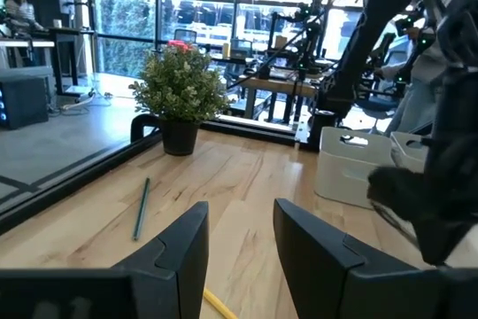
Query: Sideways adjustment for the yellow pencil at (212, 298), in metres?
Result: left by 0.012 metres
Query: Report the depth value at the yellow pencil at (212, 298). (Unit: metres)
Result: 0.286 metres
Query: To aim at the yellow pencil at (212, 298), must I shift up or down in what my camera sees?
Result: down
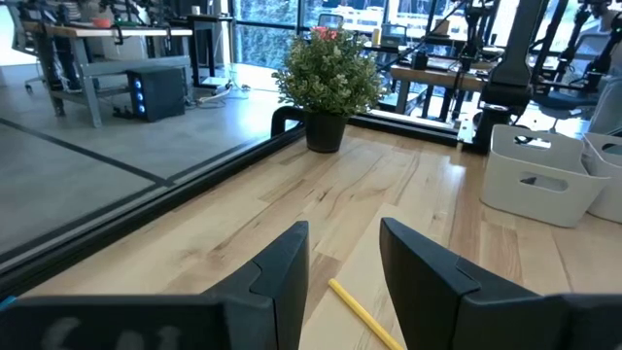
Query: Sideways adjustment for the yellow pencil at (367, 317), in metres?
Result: right by 0.036 metres
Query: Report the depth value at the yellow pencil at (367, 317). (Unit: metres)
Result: 0.274 metres
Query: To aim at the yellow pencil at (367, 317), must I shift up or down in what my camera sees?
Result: down
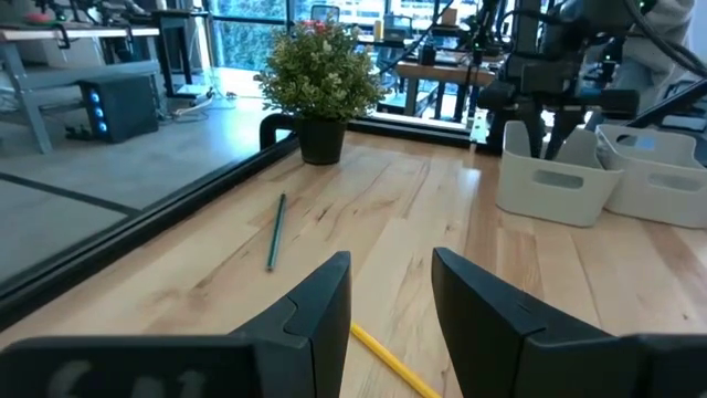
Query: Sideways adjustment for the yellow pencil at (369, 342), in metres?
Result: left by 0.001 metres
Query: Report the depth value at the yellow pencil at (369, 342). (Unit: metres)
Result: 0.280 metres
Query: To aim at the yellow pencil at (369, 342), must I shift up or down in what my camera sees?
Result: down
